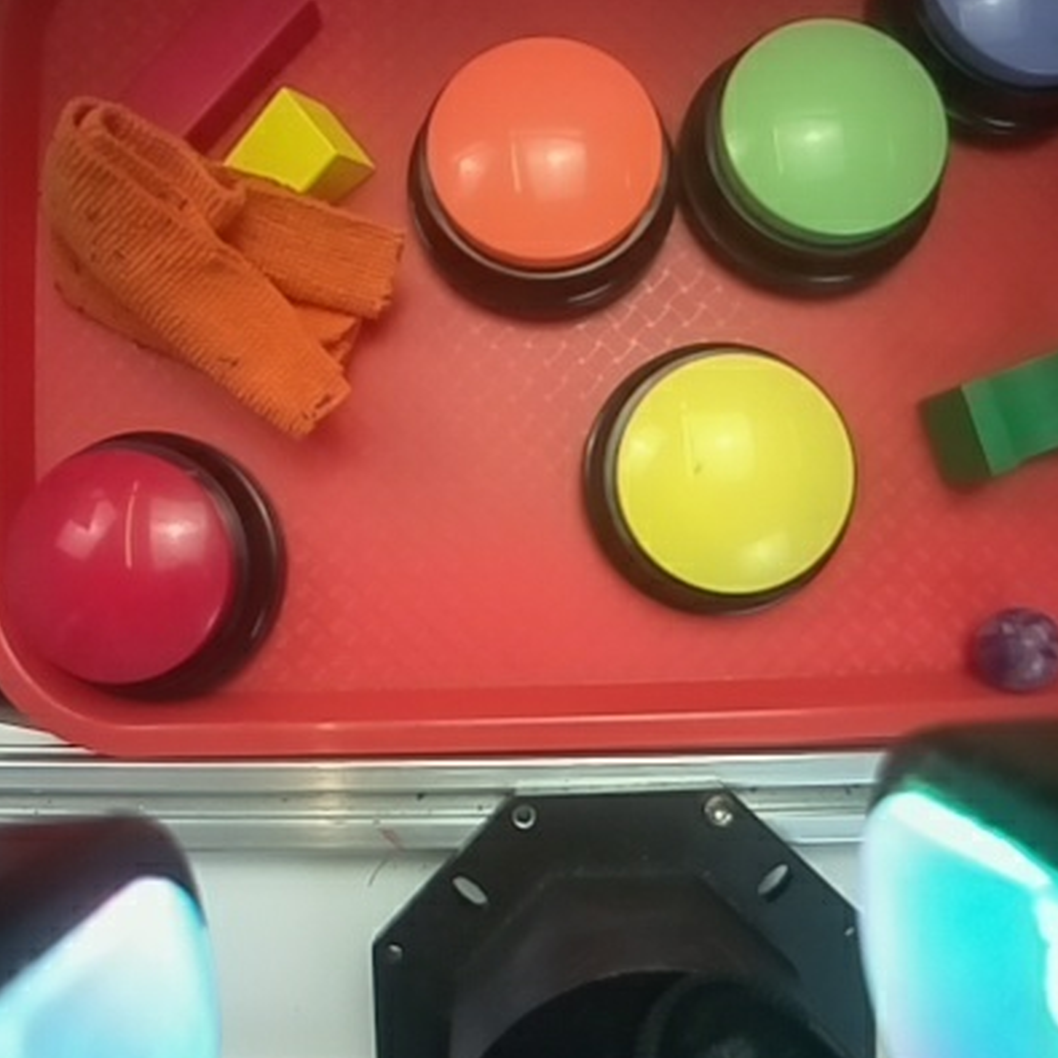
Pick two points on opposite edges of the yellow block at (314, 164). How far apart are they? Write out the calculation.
True size: about 3.6 cm
Endpoints: (253, 118), (349, 191)
Size in the image = sqrt((349 - 253)^2 + (191 - 118)^2) = 121 px
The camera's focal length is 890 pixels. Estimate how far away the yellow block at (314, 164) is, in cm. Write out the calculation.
Depth = focal length * true size / size in the image = 890 * 3.6 / 121 = 26.5 cm
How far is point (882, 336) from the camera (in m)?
0.297
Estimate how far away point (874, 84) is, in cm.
26.5
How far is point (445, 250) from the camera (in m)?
0.279
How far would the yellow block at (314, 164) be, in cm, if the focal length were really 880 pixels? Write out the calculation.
Depth = focal length * true size / size in the image = 880 * 3.6 / 121 = 26.2 cm
